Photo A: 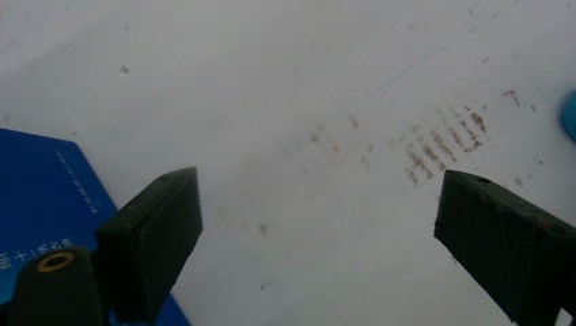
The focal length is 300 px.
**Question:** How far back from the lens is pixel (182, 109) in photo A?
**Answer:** Around 21.8 cm

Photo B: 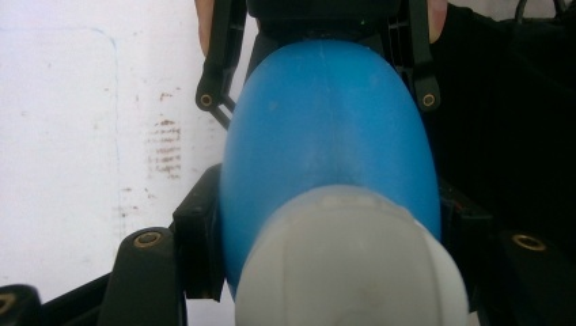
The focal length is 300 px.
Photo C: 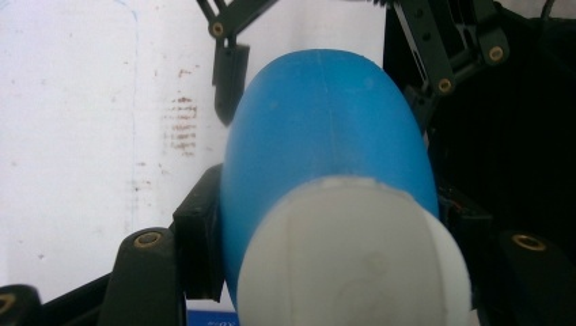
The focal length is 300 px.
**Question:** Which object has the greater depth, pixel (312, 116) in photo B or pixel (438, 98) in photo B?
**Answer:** Pixel (438, 98) in photo B

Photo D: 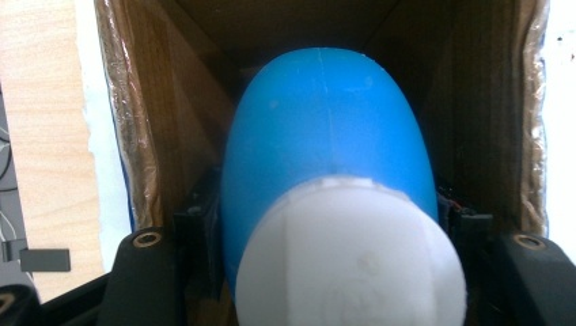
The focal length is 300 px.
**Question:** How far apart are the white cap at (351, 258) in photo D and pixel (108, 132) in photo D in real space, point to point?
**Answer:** Around 25.1 cm

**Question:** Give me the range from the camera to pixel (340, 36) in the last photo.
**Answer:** Around 16.3 cm

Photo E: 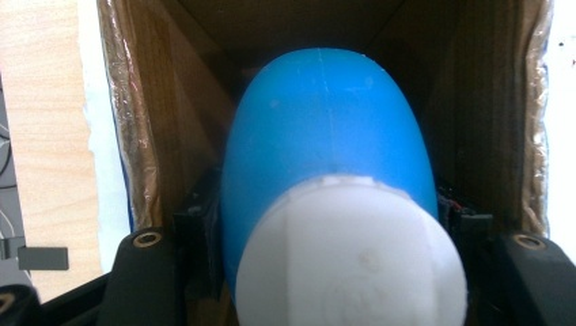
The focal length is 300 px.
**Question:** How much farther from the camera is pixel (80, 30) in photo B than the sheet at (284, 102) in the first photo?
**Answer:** 13.9 cm

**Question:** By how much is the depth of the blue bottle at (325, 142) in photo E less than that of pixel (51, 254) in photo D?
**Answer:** 20.3 cm

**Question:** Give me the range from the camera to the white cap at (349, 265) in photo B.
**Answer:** Around 4.7 cm

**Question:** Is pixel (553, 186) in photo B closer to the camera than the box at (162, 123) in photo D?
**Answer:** No

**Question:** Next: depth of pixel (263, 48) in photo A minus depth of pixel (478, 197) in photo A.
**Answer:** Around 14.4 cm

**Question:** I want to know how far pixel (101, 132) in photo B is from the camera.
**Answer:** Around 36.0 cm

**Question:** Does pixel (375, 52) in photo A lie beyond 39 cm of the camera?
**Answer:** No

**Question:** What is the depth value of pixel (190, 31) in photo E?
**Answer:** Around 9.8 cm

